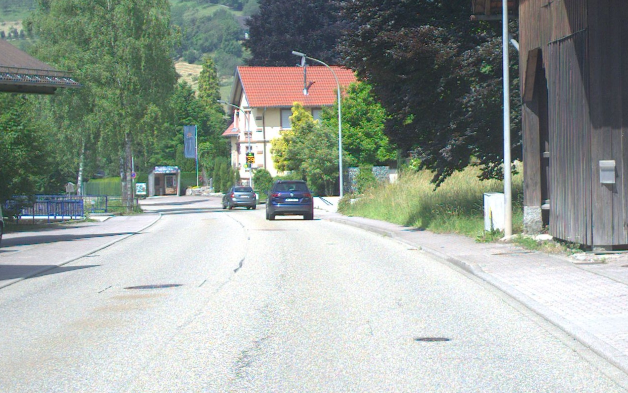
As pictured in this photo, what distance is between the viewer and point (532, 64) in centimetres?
4019

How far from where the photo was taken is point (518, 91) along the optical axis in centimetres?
4012

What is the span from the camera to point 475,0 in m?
41.4

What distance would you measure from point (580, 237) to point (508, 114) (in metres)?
12.3

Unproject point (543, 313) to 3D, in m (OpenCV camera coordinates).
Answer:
(2.54, 1.28, 18.72)

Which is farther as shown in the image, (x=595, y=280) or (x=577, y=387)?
(x=595, y=280)

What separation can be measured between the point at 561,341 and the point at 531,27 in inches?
963

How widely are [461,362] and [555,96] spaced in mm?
21671

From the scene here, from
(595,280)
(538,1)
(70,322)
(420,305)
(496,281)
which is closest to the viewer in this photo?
(70,322)

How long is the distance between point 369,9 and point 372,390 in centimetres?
3049

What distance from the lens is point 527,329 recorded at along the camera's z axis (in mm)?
16727

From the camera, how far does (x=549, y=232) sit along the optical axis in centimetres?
3440

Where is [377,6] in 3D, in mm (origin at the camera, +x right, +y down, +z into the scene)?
(1568, -4615, 41662)

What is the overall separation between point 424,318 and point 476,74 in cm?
2302

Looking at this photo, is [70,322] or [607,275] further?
[607,275]

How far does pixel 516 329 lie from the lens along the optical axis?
1682cm

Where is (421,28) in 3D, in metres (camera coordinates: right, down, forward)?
(2.65, -4.11, 41.83)

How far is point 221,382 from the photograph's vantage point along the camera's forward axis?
12.4 m

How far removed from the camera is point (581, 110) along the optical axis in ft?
94.7

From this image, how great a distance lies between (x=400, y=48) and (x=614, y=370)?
2879 cm

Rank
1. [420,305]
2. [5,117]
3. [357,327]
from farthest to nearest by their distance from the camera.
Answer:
[5,117] > [420,305] > [357,327]

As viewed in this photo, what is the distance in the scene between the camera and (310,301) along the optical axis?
2013 centimetres
